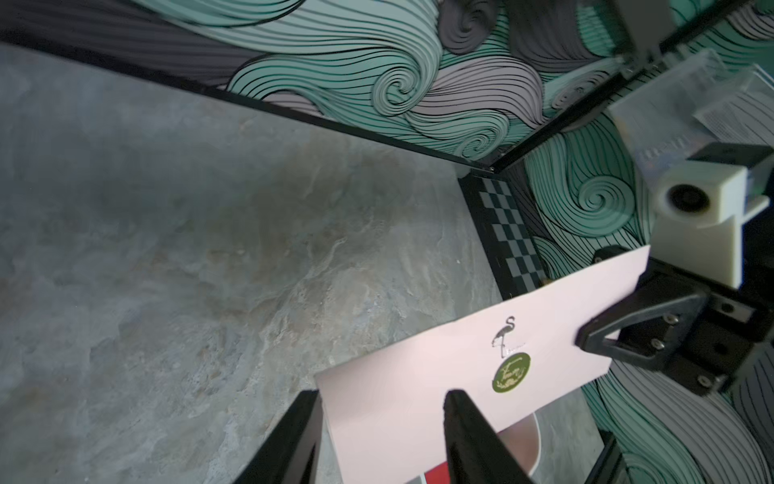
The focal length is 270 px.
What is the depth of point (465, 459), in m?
0.072
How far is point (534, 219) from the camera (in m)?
0.788
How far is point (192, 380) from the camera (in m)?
0.256
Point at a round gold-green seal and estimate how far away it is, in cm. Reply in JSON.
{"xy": [511, 372], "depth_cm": 17.9}
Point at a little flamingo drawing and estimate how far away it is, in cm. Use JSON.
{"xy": [507, 333], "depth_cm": 16.2}
